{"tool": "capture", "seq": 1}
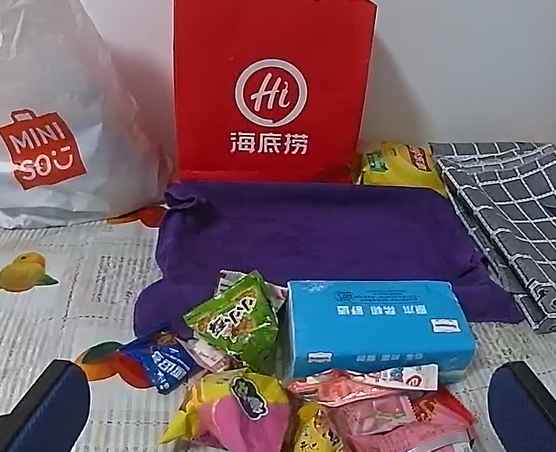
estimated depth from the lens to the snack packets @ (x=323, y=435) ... 299 mm.
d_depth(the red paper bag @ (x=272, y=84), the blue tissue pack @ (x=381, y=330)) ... 167 mm.
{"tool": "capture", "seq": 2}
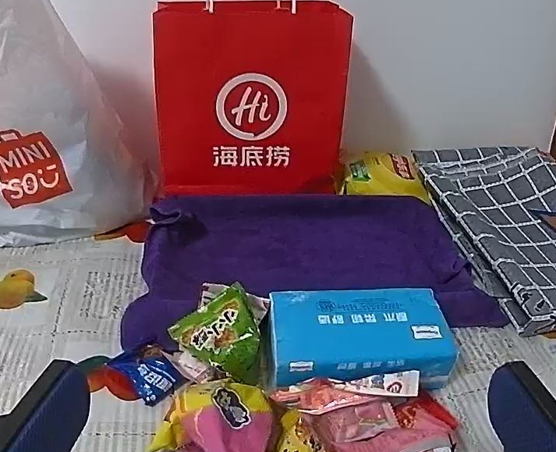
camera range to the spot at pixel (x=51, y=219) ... 544 mm.
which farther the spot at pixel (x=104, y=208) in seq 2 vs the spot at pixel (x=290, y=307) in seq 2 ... The spot at pixel (x=104, y=208) in seq 2.
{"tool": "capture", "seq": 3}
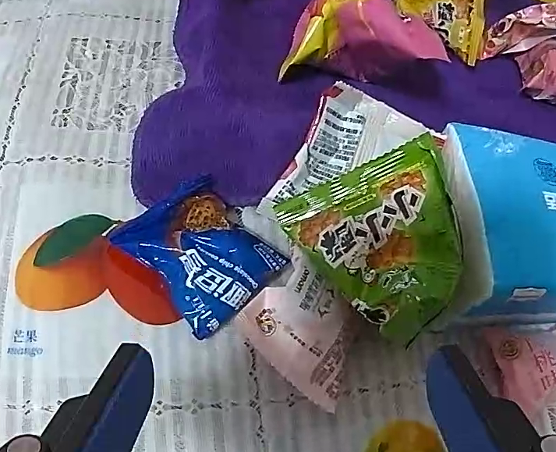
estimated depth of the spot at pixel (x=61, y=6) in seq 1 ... 418 mm.
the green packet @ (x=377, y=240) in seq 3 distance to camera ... 178 mm.
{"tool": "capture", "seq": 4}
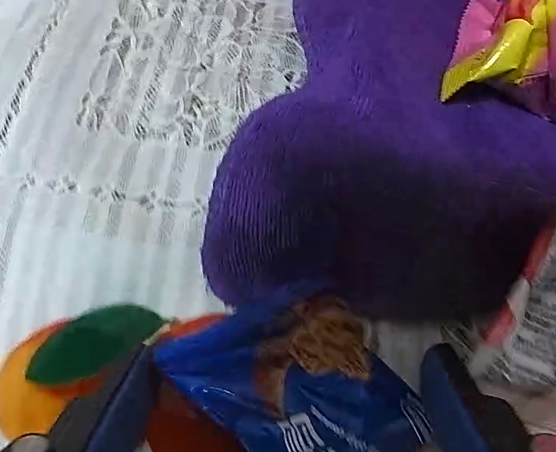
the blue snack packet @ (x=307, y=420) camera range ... 106 mm.
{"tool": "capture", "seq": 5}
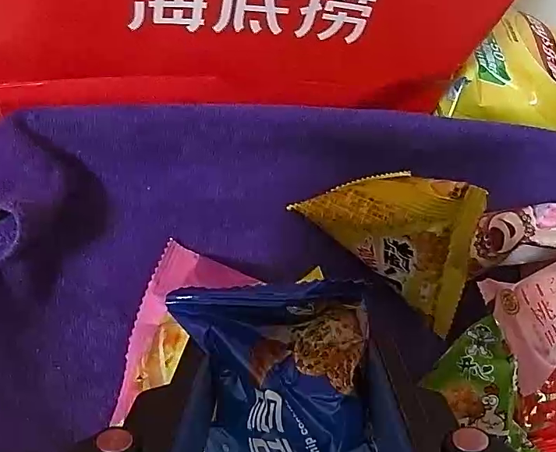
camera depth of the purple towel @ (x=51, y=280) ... 181 mm.
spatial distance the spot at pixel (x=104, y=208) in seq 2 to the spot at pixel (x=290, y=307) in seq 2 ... 290 mm.
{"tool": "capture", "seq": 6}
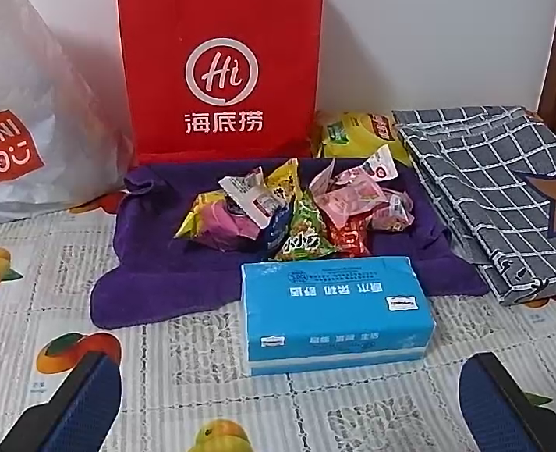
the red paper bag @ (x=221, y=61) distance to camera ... 524 mm.
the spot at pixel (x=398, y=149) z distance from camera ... 647 mm.
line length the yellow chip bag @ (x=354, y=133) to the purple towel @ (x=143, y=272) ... 358 mm.
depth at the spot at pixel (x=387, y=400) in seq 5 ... 90 mm.
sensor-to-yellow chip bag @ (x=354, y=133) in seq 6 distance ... 649 mm.
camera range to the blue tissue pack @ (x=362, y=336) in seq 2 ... 382 mm.
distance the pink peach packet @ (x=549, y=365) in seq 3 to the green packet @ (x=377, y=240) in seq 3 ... 105 mm.
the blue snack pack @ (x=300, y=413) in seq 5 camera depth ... 106 mm.
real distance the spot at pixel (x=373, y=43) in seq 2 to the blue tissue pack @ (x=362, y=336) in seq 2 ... 455 mm.
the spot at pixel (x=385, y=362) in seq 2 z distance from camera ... 370 mm.
